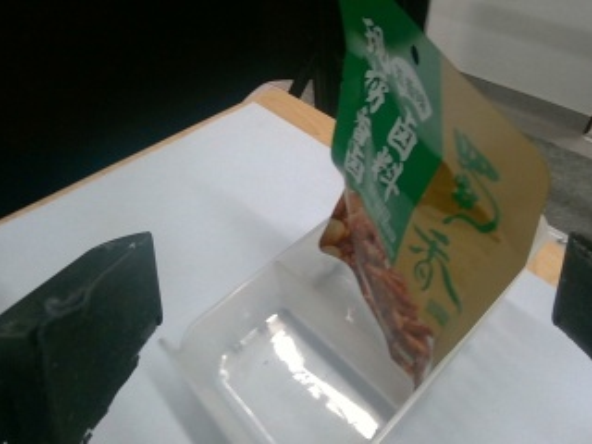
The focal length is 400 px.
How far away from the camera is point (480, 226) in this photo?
0.500 ft

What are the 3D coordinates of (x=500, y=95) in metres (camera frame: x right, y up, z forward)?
(0.847, 0.525, 1.606)

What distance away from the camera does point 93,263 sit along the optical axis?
0.07 metres

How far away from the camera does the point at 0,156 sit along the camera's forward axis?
3.604 ft

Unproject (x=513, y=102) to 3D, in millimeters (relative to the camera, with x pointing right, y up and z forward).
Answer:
(886, 486, 1577)

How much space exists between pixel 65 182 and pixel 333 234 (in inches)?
47.06

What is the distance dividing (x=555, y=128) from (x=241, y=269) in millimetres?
1552

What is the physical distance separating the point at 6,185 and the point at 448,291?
4.275ft

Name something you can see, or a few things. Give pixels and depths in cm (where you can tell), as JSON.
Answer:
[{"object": "snack pouch", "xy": [430, 197], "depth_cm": 18.0}, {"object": "clear plastic tray", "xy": [289, 363]}]

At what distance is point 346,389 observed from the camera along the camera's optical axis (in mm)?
288

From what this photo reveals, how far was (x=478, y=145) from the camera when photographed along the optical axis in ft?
0.45

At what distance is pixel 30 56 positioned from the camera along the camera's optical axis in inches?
40.11

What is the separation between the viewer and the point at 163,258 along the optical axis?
395 mm

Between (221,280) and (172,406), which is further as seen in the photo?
(221,280)

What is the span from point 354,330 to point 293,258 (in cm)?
7.4

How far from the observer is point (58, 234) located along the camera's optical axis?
433 mm

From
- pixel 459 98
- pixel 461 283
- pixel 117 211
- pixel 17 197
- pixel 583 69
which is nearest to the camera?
pixel 459 98

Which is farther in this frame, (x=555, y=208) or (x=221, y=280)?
(x=555, y=208)
